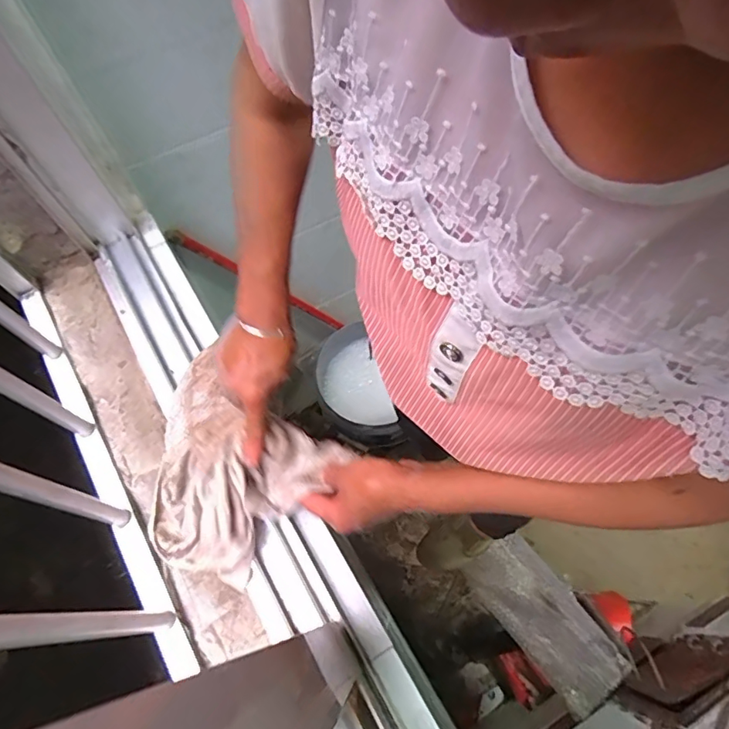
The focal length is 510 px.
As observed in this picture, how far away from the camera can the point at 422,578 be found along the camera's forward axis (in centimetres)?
167.5

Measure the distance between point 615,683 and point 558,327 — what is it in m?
1.17

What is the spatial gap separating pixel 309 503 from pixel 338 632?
0.449ft

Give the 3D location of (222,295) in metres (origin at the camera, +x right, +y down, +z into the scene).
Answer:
(-0.289, -0.140, 1.037)

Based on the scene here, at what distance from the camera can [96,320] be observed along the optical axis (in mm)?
694

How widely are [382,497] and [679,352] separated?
294mm

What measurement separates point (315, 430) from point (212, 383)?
136.4 cm

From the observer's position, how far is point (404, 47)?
0.749ft

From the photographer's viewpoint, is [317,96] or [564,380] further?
[317,96]

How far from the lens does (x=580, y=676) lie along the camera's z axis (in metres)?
1.09

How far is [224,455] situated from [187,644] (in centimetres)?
19.4

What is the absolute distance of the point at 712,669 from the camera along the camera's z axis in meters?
0.93

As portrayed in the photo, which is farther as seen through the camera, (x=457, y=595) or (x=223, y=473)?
(x=457, y=595)

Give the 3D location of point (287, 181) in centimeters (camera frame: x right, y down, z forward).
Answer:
(-7.0, -16.7, 46.4)

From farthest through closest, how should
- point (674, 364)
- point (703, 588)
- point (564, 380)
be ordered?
1. point (703, 588)
2. point (564, 380)
3. point (674, 364)

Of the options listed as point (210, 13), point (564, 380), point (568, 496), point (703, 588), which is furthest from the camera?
point (703, 588)

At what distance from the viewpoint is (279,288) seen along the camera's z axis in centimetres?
50.3

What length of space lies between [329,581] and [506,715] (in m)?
1.23

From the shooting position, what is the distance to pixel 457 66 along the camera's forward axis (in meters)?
0.22

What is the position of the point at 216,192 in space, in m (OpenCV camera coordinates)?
(-0.261, -0.303, 0.902)

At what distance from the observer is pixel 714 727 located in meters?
0.78

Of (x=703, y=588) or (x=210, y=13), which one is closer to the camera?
(x=210, y=13)

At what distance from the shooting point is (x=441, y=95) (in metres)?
0.23
